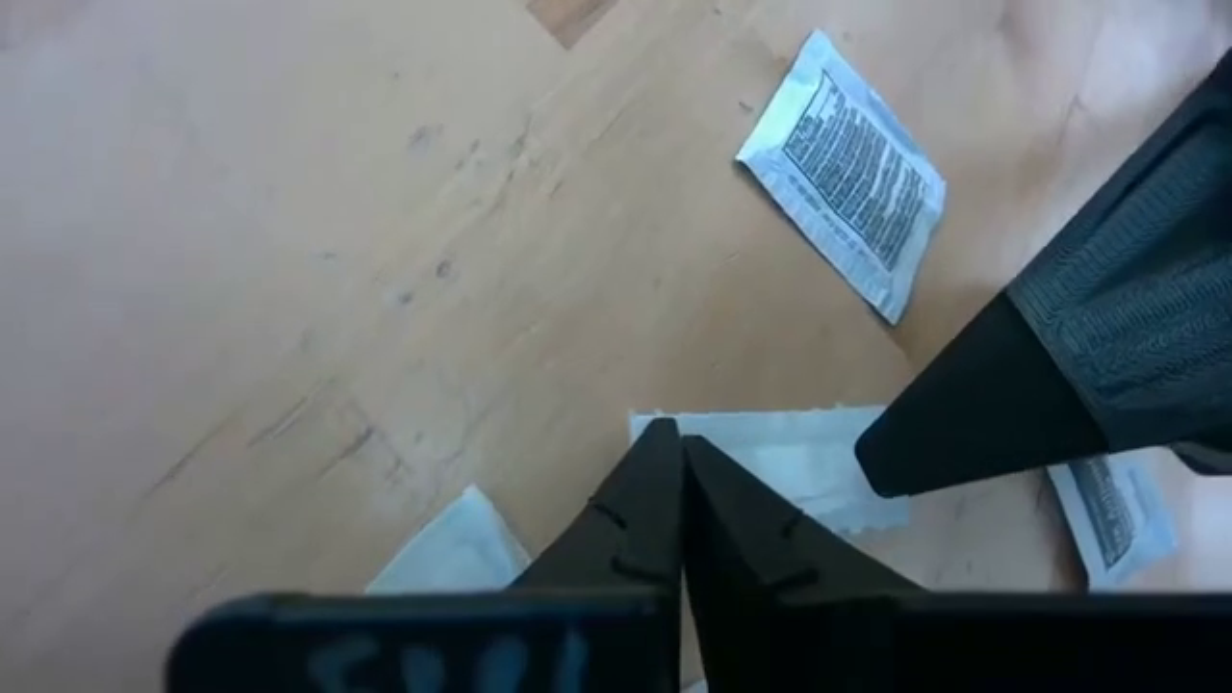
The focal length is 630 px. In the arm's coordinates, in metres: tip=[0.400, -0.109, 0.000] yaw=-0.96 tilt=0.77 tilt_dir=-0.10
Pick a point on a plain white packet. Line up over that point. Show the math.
Plain white packet: at (790, 457)
Going straight down, the gripper lands at: (668, 461)
Gap right in the picture ≈ 0.029 m
Gap up in the picture ≈ 0.002 m
Picture right, in the arm's axes = (cos(yaw), sin(yaw)) = (cos(-0.96), sin(-0.96)) = (0.574, -0.819)
Picture up, in the arm's axes = (-sin(yaw), cos(yaw)) = (0.819, 0.574)
Move = gap right × picture right + gap up × picture up = 0.029 × (0.574, -0.819) + 0.002 × (0.819, 0.574) = (0.018, -0.023) m
Target = tip + move = (0.400, -0.109) + (0.018, -0.023) = (0.418, -0.132) m
Length of the move = √(0.018² + (-0.023)²) = 0.029 m
Lined up already (within 0.02 m)? 0.029 ≥ 0.02, so no
